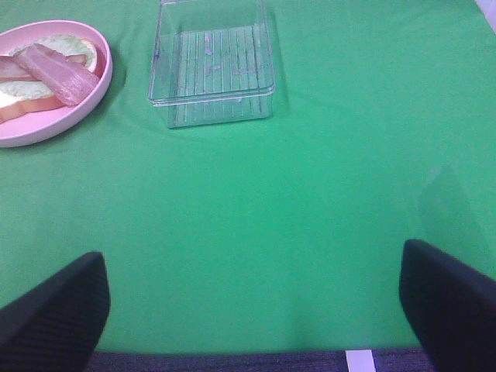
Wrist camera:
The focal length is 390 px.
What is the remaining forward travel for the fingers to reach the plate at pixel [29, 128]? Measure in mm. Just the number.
339
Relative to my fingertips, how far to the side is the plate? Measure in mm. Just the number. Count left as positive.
+242
